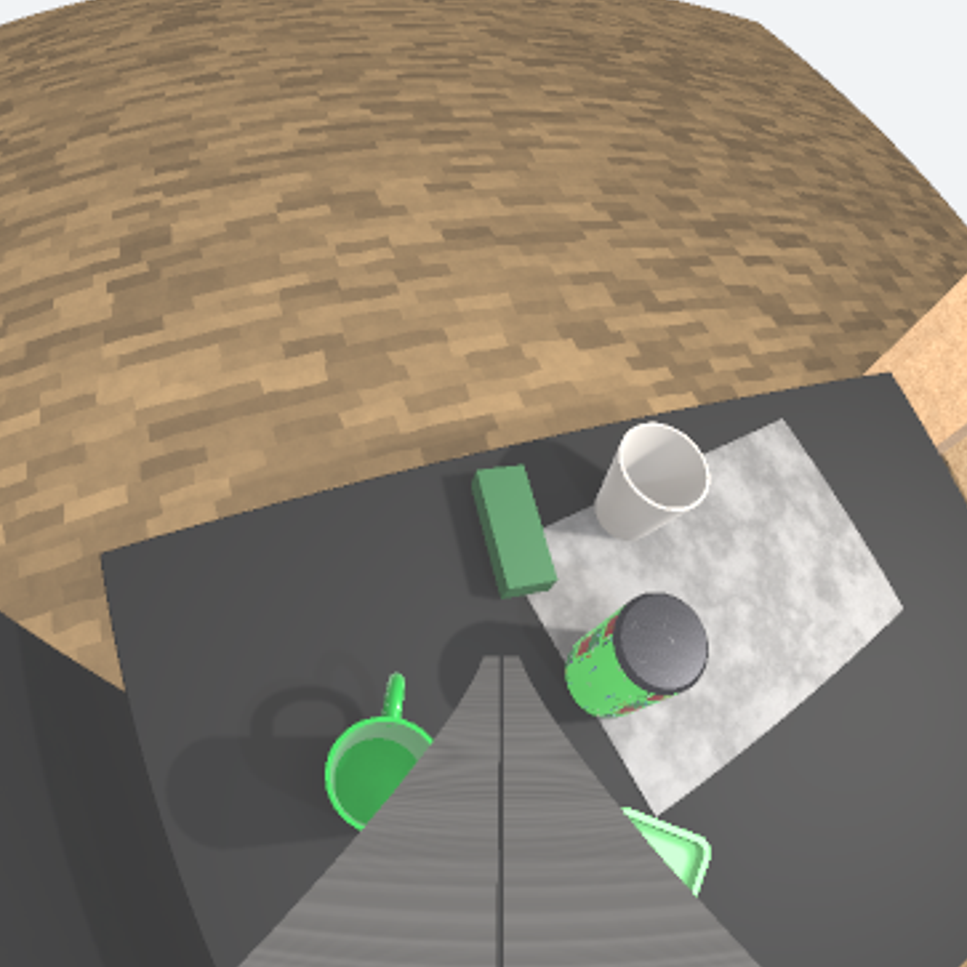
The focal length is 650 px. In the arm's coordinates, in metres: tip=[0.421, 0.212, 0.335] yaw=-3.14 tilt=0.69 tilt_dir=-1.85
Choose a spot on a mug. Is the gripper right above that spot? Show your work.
Mug: pixel (374, 760)
Where the gripper would land if lowered vertically: (393, 772)
Gap right in the image ≈ -0.014 m
Gap up in the image ≈ 0.008 m
Image right, in the arm's axes = (cos(yaw), sin(yaw)) = (cos(-3.14), sin(-3.14)) = (-1.000, -0.002)
Image up, in the arm's axes = (-sin(yaw), cos(yaw)) = (0.002, -1.000)
Move = gap right × image right + gap up × image up = -0.014 × (-1.000, -0.002) + 0.008 × (0.002, -1.000) = (0.014, -0.008) m
Goal = tip + move = (0.421, 0.212) + (0.014, -0.008) = (0.435, 0.204) m
Length of the move = √(0.014² + (-0.008)²) = 0.016 m
Lined up (within 0.02 m)? 0.016 < 0.02, so yes
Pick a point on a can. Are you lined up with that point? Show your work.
Can: pixel (638, 656)
Where the gripper would land if lowered vertically: (393, 772)
Gap right in the image ≈ 0.150 m
Gap up in the image ≈ 0.073 m
Image right, in the arm's axes = (cos(yaw), sin(yaw)) = (cos(-3.14), sin(-3.14)) = (-1.000, -0.002)
Image up, in the arm's axes = (-sin(yaw), cos(yaw)) = (0.002, -1.000)
Move = gap right × image right + gap up × image up = 0.150 × (-1.000, -0.002) + 0.073 × (0.002, -1.000) = (-0.150, -0.073) m
Goal = tip + move = (0.421, 0.212) + (-0.150, -0.073) = (0.271, 0.139) m
Length of the move = √((-0.150)² + (-0.073)²) = 0.167 m
Lined up (within 0.02 m)? 0.167 ≥ 0.02, so no
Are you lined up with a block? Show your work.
Block: pixel (512, 531)
Where the gripper would land if lowered vertically: (393, 772)
Gap right in the image ≈ 0.085 m
Gap up in the image ≈ 0.195 m
Image right, in the arm's axes = (cos(yaw), sin(yaw)) = (cos(-3.14), sin(-3.14)) = (-1.000, -0.002)
Image up, in the arm's axes = (-sin(yaw), cos(yaw)) = (0.002, -1.000)
Move = gap right × image right + gap up × image up = 0.085 × (-1.000, -0.002) + 0.195 × (0.002, -1.000) = (-0.085, -0.195) m
Goal = tip + move = (0.421, 0.212) + (-0.085, -0.195) = (0.336, 0.017) m
Length of the move = √((-0.085)² + (-0.195)²) = 0.213 m
Lined up (within 0.02 m)? 0.213 ≥ 0.02, so no
